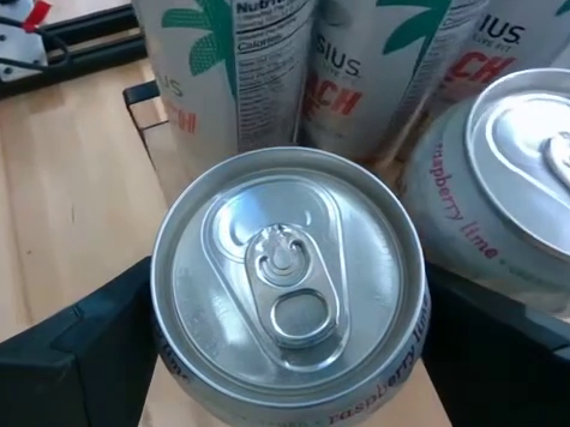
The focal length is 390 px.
- depth at the spot at pixel [359, 361] (mm): 76
- the spot at pixel [51, 223]–the spot at pixel [333, 395] distance (mm): 370
- measured depth of the raspberry lime can near [288, 304] (mm): 78
